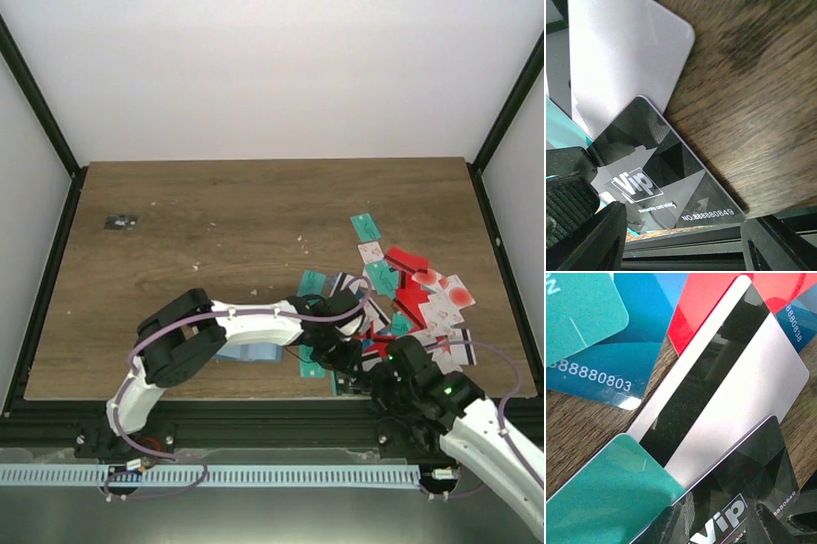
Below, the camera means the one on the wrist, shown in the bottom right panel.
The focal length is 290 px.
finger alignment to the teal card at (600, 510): Left 1.3 inches, then up 0.5 inches
